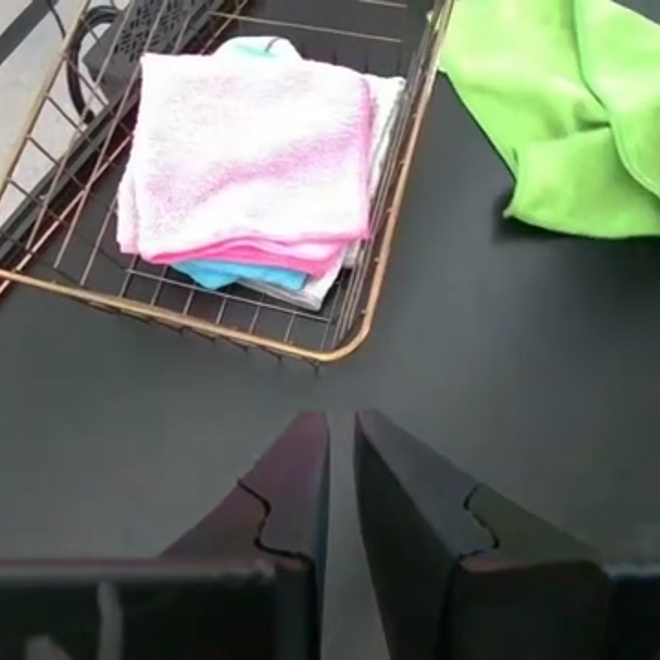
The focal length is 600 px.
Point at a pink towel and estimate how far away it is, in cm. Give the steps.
Location: (242, 186)
Opposite edges: (130, 154), (368, 171)
Span in pixels = √((368 - 130)² + (171 - 154)²) = 239 px
Actual span ≈ 15.4 cm
Depth = focal length × actual span / span in pixels = 600 × 15.4 / 239 = 38.7 cm
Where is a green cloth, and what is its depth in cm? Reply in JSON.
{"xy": [605, 109], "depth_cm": 42.6}
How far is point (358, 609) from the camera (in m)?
0.362
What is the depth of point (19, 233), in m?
0.447
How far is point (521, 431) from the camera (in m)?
0.380
